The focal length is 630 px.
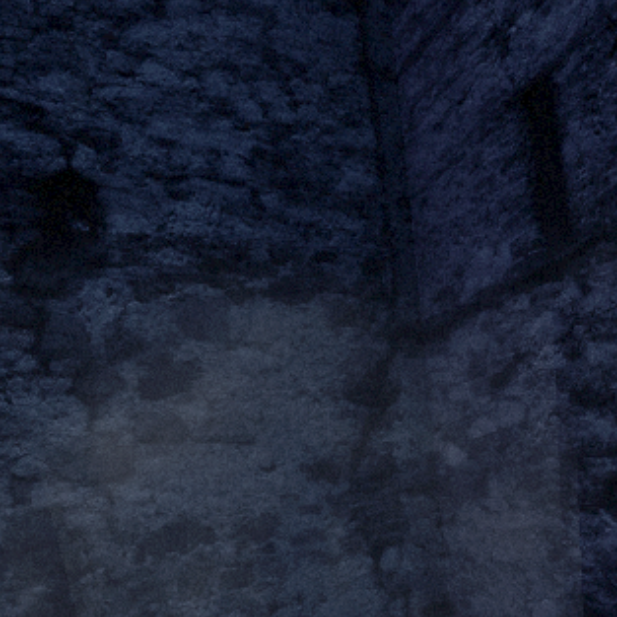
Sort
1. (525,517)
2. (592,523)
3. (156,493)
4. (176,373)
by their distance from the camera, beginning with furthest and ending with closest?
(176,373) > (156,493) > (525,517) > (592,523)

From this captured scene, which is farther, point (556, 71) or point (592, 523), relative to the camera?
point (556, 71)

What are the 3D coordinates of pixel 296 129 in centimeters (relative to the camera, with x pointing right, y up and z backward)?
(-3, 93, -376)

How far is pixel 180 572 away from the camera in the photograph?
282 centimetres

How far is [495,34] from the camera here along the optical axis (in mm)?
3186

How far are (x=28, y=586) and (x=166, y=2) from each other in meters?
2.90

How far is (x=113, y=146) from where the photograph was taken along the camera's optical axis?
336 centimetres

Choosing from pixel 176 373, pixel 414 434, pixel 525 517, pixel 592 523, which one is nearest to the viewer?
pixel 592 523

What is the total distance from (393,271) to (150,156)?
1366 millimetres

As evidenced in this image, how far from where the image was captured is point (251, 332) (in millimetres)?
3301

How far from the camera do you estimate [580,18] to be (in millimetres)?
2644

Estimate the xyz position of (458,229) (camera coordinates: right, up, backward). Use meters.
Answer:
(0.80, 0.39, -3.36)

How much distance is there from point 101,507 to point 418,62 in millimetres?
2935

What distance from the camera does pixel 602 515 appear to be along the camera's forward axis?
223cm

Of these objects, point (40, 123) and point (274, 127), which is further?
point (274, 127)

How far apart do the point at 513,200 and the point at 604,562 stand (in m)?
1.65

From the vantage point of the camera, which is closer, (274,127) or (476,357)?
(476,357)

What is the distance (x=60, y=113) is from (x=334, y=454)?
2.04 m

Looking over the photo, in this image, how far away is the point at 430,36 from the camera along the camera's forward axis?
377cm

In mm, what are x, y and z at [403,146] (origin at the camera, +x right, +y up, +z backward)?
(593, 919, -3986)

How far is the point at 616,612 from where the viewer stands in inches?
83.1

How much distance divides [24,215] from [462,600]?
2.79m

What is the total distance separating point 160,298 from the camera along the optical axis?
3.20m
